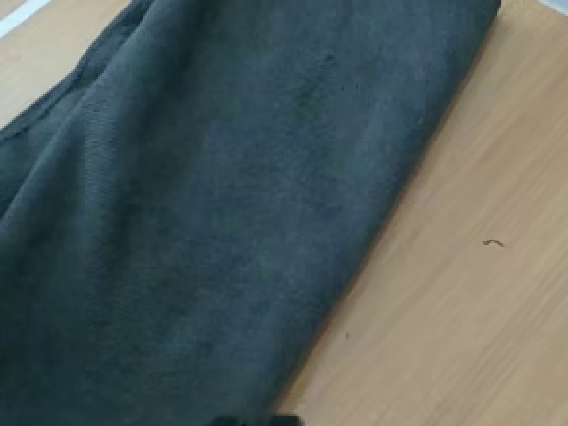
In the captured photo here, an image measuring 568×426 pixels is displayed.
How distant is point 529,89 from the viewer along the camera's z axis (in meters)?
0.40

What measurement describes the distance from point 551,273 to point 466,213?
5.0 cm

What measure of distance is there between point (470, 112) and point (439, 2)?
0.234ft

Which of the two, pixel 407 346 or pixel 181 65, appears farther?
pixel 181 65

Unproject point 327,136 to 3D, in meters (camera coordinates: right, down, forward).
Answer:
(0.023, -0.040, 0.401)

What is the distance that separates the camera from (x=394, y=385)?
32.8cm

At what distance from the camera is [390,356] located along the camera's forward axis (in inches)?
13.21

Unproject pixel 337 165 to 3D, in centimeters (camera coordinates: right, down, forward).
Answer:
(2.8, -2.4, 39.1)

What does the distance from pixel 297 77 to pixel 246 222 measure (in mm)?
94

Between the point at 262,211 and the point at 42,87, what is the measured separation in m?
0.16

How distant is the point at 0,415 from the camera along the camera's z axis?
1.113ft

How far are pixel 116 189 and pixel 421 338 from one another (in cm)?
17.1

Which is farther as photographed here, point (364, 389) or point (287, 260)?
point (287, 260)

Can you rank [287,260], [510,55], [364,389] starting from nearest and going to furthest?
[364,389]
[287,260]
[510,55]

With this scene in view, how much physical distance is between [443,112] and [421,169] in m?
0.04

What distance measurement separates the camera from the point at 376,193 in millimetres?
379

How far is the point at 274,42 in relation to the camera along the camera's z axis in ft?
1.44

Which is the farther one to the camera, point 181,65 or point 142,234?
point 181,65

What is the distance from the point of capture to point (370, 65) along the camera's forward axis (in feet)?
1.38

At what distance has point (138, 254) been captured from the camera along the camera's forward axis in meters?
0.38

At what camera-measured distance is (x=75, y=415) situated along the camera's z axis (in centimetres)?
33.5

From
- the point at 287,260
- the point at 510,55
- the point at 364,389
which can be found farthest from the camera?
the point at 510,55

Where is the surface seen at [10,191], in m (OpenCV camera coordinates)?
(-0.141, -0.011, 0.407)
